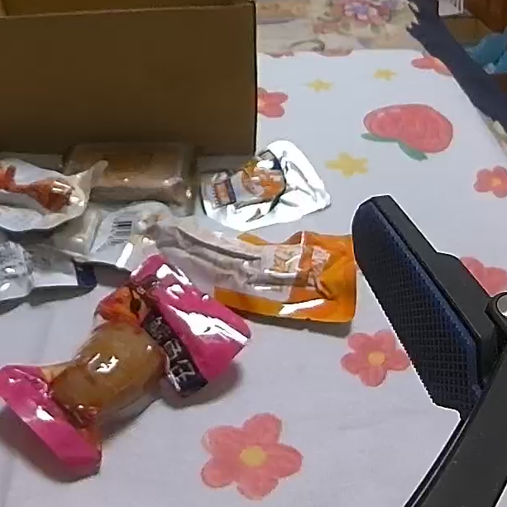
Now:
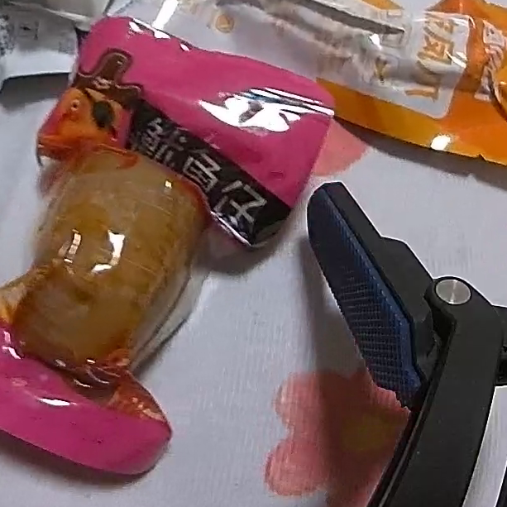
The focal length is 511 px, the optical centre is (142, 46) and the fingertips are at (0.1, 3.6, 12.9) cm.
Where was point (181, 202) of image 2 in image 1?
[153, 358]
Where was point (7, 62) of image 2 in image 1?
[32, 278]
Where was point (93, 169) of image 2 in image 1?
[119, 329]
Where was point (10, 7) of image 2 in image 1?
[32, 246]
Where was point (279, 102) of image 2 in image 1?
[196, 303]
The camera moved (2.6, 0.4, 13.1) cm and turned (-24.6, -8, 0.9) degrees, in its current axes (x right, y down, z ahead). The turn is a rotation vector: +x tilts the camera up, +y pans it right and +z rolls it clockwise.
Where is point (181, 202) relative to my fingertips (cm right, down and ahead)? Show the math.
Match in image 1: (153, 358)
Lens distortion: too large to triangulate
Estimated depth ≈ 11.0 cm
Right of the camera ≈ 0.9 cm
Down from the camera ≈ 3.5 cm
From the fingertips = (right, down, depth) - fingertips = (0.9, 3.5, 11.0) - (0.1, 3.6, 12.9) = (0.8, -0.1, -1.9) cm
Between the fingers? yes
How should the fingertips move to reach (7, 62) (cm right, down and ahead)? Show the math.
Match in image 1: (32, 278)
Lens distortion: too large to triangulate
Estimated depth ≈ 17.0 cm
Right of the camera = (x - centre x) × depth / focal length = (7 - 142) × 17.0 / 511 = -4.5 cm
Down from the camera = (y - centre y) × depth / focal length = (62 - 46) × 17.0 / 511 = 0.5 cm
From the fingertips = (right, down, depth) - fingertips = (-4.5, 0.5, 17.0) - (0.1, 3.6, 12.9) = (-4.6, -3.1, 4.1) cm
Between the fingers? no
